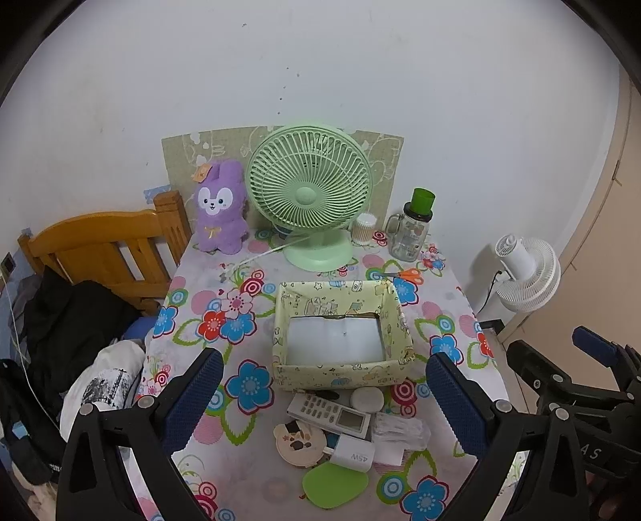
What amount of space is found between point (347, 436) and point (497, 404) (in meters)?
0.297

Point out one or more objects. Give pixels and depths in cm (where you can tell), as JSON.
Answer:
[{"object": "purple plush rabbit", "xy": [220, 209], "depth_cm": 50.8}, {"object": "green desk fan", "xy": [310, 196], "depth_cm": 37.8}, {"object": "bear-face disc", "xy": [298, 439], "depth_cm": 30.4}, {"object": "cotton-swab jar", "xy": [363, 229], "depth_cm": 60.5}, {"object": "white remote", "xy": [328, 413], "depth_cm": 32.3}, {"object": "green-lidded glass jar", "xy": [412, 231]}]

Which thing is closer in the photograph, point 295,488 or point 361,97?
point 295,488

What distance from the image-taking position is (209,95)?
384 mm

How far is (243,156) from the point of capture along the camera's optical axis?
509 millimetres

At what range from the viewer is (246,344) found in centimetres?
41.8

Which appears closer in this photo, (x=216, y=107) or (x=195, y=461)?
(x=195, y=461)

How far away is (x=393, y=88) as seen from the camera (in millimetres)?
415

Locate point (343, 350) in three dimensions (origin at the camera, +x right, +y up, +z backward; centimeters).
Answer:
(3.6, -12.3, -41.9)

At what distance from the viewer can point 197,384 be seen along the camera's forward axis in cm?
8.3

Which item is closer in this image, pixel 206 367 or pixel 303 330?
pixel 206 367

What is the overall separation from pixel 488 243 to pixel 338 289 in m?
0.736

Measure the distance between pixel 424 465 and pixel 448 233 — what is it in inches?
27.32

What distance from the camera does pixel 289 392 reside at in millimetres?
365

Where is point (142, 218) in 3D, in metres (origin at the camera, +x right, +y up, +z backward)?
(-0.489, 0.167, -0.524)

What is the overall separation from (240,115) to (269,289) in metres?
0.400

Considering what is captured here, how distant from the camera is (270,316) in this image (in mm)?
466

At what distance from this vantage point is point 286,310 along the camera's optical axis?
0.409m
